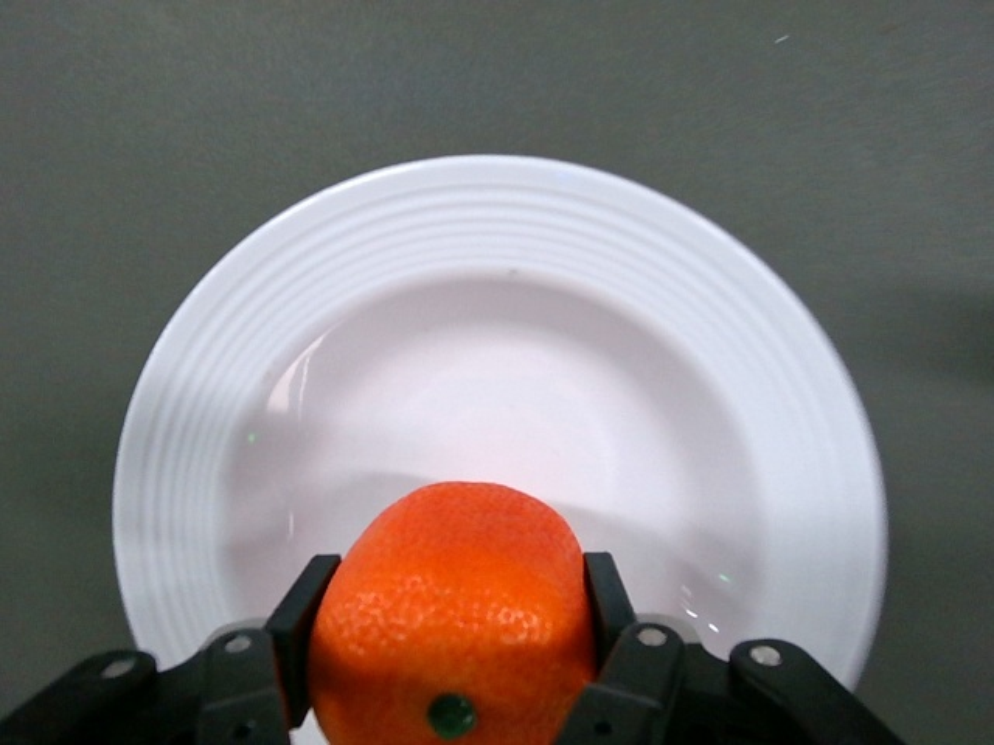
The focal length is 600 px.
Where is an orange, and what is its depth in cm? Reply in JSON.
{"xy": [454, 632], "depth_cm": 11.0}
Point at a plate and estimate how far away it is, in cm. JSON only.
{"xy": [530, 325], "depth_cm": 18.3}
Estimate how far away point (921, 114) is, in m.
0.180
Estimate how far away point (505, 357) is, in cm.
18.8
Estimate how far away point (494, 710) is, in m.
0.109
